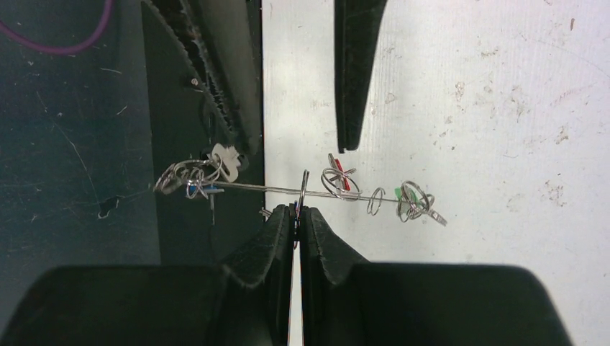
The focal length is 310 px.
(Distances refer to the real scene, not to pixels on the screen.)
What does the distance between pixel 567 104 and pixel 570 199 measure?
0.115m

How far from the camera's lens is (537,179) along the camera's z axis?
373mm

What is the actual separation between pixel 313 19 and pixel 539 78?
0.877ft

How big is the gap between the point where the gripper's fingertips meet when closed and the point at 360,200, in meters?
0.242

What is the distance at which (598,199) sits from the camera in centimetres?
37.6

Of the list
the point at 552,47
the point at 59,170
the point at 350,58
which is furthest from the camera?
the point at 59,170

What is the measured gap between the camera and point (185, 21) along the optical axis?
0.066 meters

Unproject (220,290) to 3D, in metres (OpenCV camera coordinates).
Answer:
(-0.011, 0.016, 0.042)

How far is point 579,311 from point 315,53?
0.467 meters

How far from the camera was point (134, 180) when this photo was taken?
1.242 ft

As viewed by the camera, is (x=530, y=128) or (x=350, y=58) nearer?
(x=350, y=58)

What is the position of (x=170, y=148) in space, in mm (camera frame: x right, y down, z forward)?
(-157, -29, 368)

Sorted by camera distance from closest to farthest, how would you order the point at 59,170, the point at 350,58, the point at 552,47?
the point at 350,58 < the point at 552,47 < the point at 59,170

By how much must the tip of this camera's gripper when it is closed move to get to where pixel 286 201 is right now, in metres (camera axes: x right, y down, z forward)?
(-0.017, 0.017, 0.231)

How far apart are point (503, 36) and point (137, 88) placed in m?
0.423

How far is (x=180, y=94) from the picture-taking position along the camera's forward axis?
1.174 feet

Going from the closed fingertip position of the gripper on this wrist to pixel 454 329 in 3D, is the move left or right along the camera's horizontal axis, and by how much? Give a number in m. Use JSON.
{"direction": "right", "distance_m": 0.018}

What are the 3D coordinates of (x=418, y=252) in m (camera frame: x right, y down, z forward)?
(0.144, 0.100, 0.389)

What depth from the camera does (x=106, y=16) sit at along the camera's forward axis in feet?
1.145

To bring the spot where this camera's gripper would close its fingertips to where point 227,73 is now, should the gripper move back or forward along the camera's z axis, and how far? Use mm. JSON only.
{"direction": "back", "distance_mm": 74}

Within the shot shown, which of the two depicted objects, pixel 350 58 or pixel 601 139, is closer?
pixel 350 58

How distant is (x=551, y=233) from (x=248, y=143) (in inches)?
17.53

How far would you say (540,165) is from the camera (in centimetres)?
37.0

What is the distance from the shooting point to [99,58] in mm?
357

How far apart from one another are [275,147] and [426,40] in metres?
0.210

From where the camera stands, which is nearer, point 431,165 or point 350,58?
point 350,58

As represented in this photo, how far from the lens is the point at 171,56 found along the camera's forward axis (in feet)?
1.151
